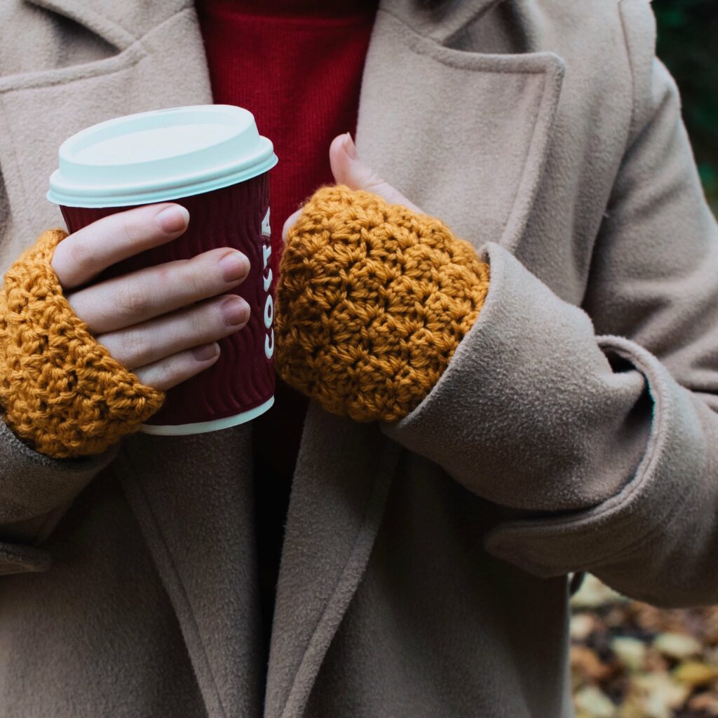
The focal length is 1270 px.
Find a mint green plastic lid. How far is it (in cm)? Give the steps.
Pixel: (160, 156)
Edges: (50, 176), (266, 137)
Apparent size = sqrt((266 - 50)^2 + (176 - 137)^2) = 219 px
Real size: about 8.7 cm
Distance from the camera = focal length * real size / apparent size = 1270 * 8.7 / 219 = 50.5 cm
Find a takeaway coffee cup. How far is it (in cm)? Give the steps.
Pixel: (219, 217)
Edges: (150, 113), (247, 418)
Apparent size = sqrt((247 - 150)^2 + (418 - 113)^2) = 320 px
Real size: about 13.0 cm
Distance from the camera = focal length * real size / apparent size = 1270 * 13.0 / 320 = 51.6 cm
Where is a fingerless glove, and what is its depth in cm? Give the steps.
Pixel: (372, 303)
Edges: (355, 418), (385, 202)
Apparent size = sqrt((385 - 355)^2 + (418 - 202)^2) = 218 px
Real size: about 9.7 cm
Distance from the camera = focal length * real size / apparent size = 1270 * 9.7 / 218 = 56.5 cm
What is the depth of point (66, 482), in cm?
56.5
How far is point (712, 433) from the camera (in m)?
0.650
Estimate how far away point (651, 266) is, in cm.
68.4
